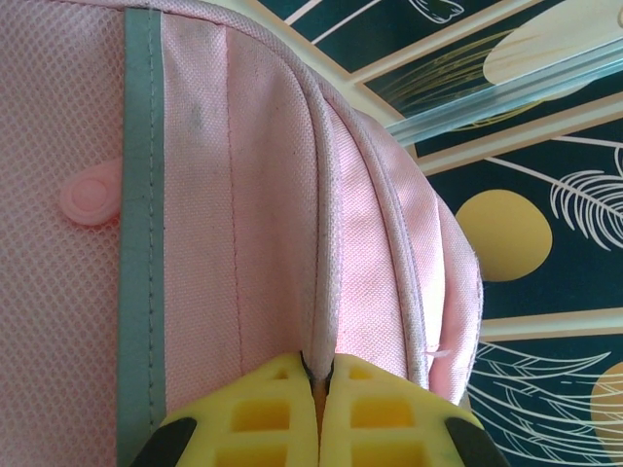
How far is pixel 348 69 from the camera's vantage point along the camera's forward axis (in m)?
0.572

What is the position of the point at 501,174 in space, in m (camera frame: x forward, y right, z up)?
(0.735, 0.369, 0.117)

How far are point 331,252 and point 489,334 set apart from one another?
2.492 ft

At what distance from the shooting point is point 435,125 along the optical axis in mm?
785

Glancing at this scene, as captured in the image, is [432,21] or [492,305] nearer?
[432,21]

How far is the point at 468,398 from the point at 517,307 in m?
0.203

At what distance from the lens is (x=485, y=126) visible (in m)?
0.751

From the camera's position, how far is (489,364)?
0.735 meters

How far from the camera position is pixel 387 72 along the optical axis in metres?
0.598

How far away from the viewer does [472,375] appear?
0.748 m

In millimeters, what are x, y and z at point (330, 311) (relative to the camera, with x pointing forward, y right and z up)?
(81, 4, -16)

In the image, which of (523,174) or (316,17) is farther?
(523,174)

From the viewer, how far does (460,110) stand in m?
0.754

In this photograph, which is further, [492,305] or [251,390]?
[492,305]

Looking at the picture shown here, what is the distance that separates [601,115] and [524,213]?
20.2cm

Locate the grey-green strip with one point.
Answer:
[141,243]

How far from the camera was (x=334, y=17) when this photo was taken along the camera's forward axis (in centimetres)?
45.3

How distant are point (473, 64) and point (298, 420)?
0.689 metres
